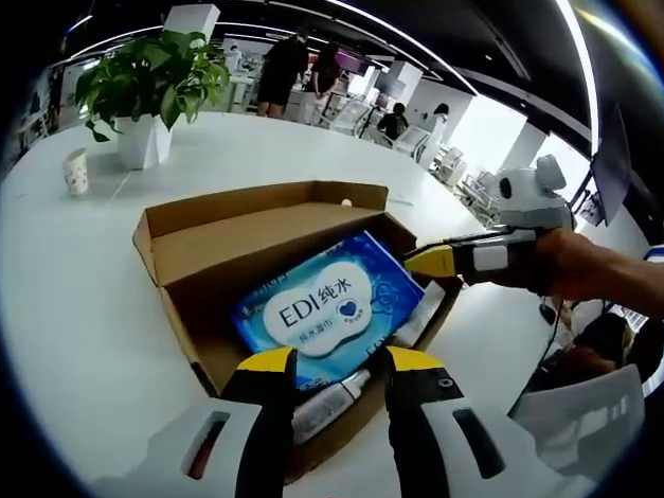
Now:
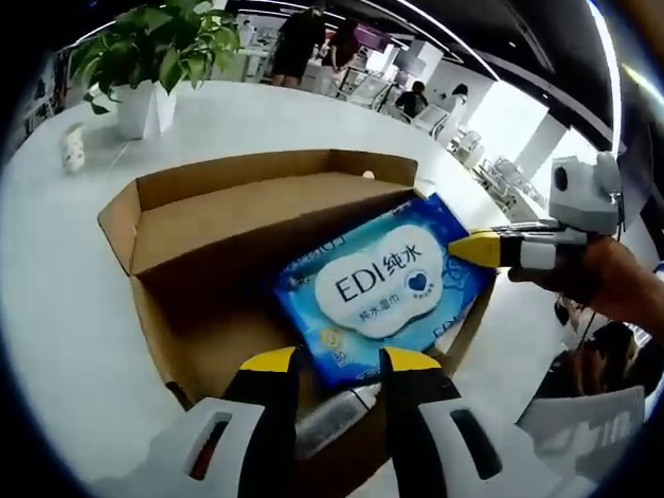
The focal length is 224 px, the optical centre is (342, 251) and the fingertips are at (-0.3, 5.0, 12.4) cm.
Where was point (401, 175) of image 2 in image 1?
[375, 201]
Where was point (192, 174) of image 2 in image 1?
[195, 206]
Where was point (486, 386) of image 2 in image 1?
[467, 384]
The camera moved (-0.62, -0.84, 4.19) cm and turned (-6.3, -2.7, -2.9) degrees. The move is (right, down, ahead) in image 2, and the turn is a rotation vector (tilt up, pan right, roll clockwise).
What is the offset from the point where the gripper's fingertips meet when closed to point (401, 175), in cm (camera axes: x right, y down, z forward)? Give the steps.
Same point in image 1: (375, 201)
Lens distortion: too large to triangulate
Depth by eye ≈ 27.5 cm
Right of the camera ≈ 7.9 cm
Down from the camera ≈ -10.0 cm
From the fingertips = (right, down, depth) − fingertips = (7.9, -10.0, 27.5) − (-0.3, 5.0, 12.4) = (8.2, -15.0, 15.1) cm
Between the fingers? no
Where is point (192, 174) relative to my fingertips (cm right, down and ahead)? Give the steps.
Same point in image 1: (195, 206)
Lens distortion: too large to triangulate
Depth by eye ≈ 20.1 cm
Right of the camera ≈ -17.0 cm
Down from the camera ≈ -8.7 cm
From the fingertips = (right, down, depth) − fingertips = (-17.0, -8.7, 20.1) − (-0.3, 5.0, 12.4) = (-16.7, -13.7, 7.7) cm
Between the fingers? no
